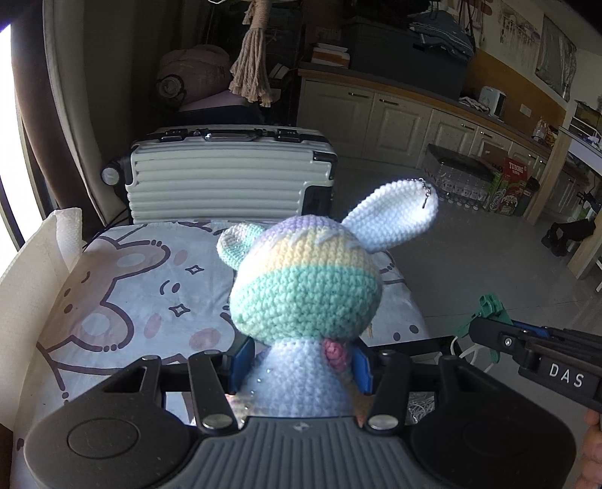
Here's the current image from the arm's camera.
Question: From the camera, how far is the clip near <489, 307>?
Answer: 164 mm

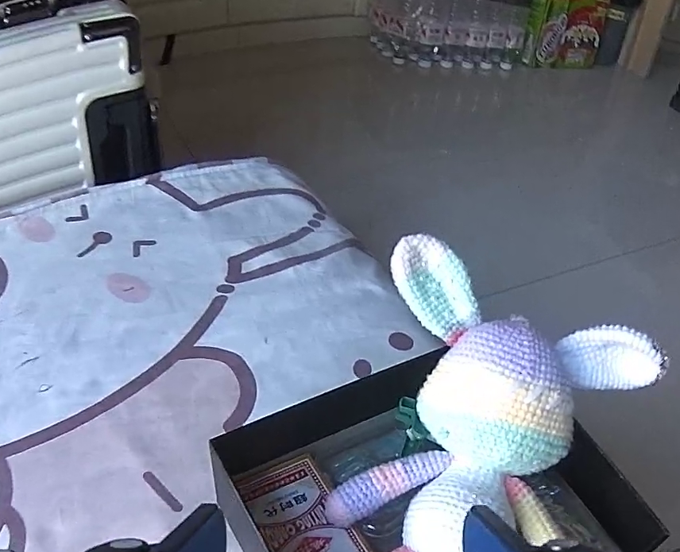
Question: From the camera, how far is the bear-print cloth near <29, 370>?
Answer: 398 mm

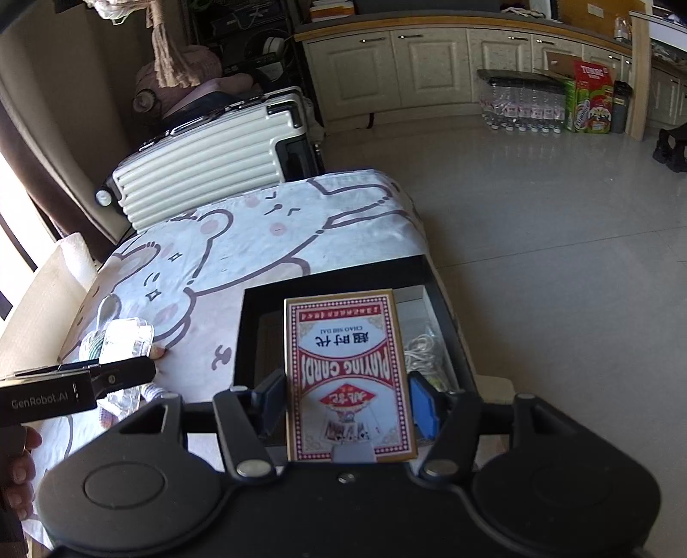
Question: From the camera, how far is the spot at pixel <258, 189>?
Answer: 626 mm

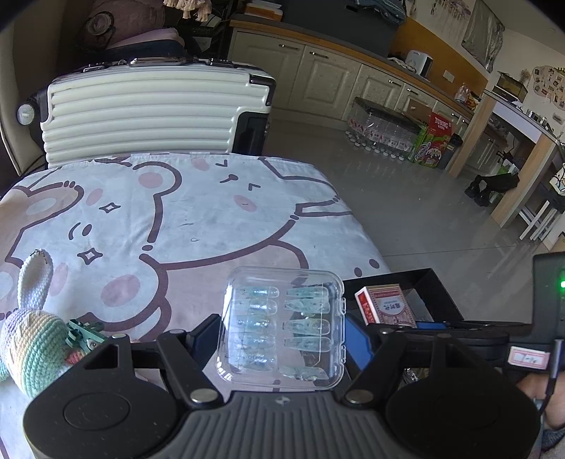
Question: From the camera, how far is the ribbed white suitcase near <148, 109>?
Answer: 386 mm

